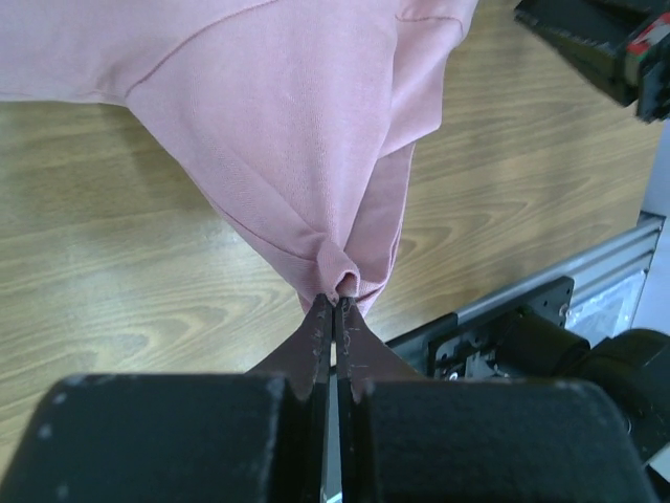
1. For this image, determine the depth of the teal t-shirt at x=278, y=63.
This image doesn't seem to have a teal t-shirt in it.
2. How do the point at x=518, y=92 and the pinched cloth at x=315, y=136 compare, which is closer to the camera?
The pinched cloth at x=315, y=136
3. Need depth of the point at x=479, y=434 from the camera.
Roughly 1.2 inches
4. Say whether the point at x=274, y=255 is located less than 2.6 inches from the camera that shot this. (Y/N)
N
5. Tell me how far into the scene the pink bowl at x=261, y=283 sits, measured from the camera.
There isn't a pink bowl in this view.
